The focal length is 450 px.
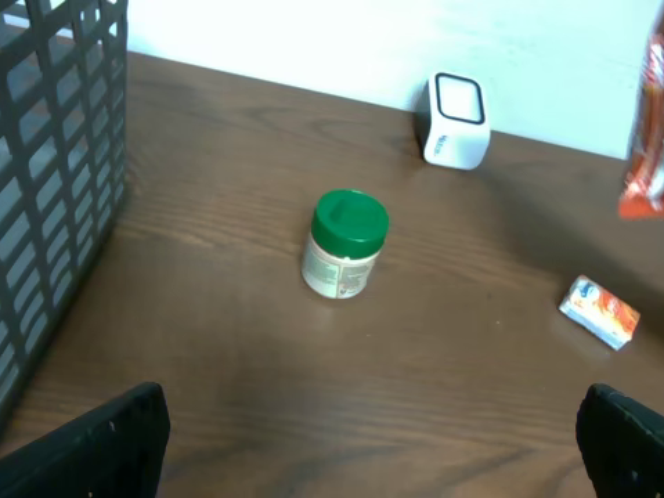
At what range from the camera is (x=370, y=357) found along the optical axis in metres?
0.393

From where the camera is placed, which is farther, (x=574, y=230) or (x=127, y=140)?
(x=574, y=230)

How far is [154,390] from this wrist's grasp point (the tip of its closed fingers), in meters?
0.045

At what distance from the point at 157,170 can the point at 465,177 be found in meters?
0.388

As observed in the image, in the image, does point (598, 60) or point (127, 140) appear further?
point (598, 60)

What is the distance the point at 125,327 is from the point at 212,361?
0.074 metres

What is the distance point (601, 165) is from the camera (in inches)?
28.62

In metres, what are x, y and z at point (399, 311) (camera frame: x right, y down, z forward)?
(0.066, 0.061, 0.432)

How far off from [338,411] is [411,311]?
0.127 metres

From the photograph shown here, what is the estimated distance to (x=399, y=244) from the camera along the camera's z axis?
494 millimetres

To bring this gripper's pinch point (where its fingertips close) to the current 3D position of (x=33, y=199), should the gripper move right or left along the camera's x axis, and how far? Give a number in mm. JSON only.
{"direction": "left", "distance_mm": 162}

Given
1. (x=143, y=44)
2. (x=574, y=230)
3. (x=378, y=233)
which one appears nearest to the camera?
(x=378, y=233)

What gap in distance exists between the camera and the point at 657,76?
0.896 feet

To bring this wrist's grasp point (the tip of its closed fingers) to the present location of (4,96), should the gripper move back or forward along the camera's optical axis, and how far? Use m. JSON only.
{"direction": "forward", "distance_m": 0.104}

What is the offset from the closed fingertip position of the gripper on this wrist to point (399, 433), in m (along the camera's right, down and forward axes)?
(0.046, 0.113, 0.257)

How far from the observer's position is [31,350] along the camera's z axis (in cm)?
29.7

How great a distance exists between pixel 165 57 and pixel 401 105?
34.7 cm

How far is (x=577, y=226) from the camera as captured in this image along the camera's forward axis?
1.941 ft

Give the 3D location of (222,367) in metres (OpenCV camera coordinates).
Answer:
(-0.085, 0.093, 0.360)

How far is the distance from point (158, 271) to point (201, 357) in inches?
3.65

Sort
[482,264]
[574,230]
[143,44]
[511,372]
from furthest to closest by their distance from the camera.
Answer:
[143,44] > [574,230] > [482,264] > [511,372]

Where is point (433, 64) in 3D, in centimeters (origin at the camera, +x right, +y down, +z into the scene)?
(14.9, -26.9, 64.3)

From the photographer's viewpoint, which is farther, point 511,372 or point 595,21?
point 595,21

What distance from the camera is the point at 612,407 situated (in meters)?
0.076

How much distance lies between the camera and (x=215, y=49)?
2.093ft

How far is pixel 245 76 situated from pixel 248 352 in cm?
44.2

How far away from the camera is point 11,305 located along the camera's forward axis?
9.98 inches
